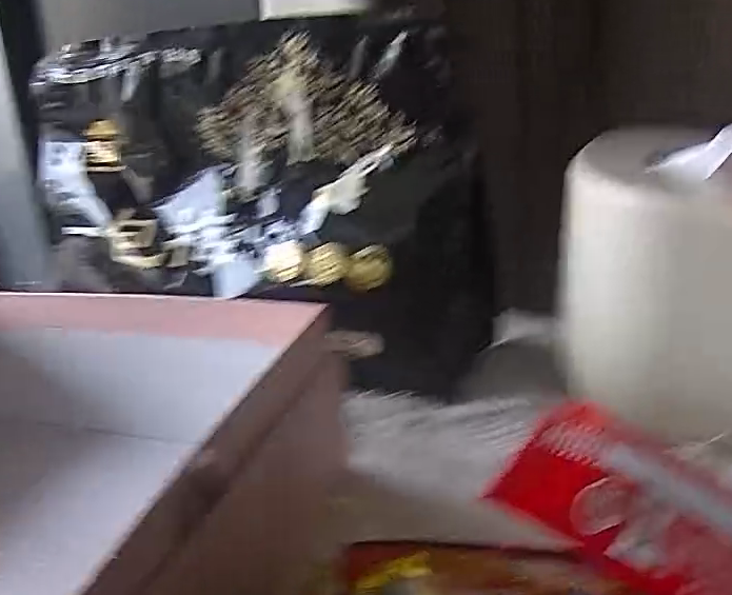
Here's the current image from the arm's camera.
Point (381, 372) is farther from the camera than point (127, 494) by 0.051 m.
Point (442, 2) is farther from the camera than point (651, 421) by 0.156 m.
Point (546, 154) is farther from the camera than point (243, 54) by 0.280 m.
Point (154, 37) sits 0.335 m from the camera.
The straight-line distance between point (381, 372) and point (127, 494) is 0.116 m.
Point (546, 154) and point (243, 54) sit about 0.339 m from each other.
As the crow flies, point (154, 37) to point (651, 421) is 0.266 m.
